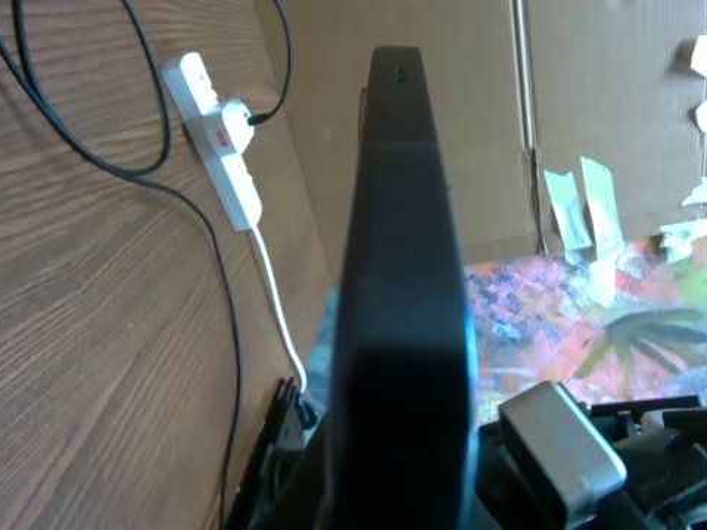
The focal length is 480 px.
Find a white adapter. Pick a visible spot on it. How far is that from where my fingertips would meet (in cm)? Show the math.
Where the fingertips would meet: pixel (354, 435), depth ≈ 9.5 cm
White adapter: pixel (215, 122), depth ≈ 50.6 cm
Ahead = object depth − fingertip depth = 50.6 − 9.5 = 41.1 cm
Right of the fingertips ≈ -15.1 cm
Down from the fingertips ≈ -18.5 cm
Total distance = √(ahead² + right² + down²) = √(41.1² + (-15.1)² + (-18.5)²) = 47.5 cm
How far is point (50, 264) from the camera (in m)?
0.312
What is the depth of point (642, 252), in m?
0.941
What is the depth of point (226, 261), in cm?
56.2
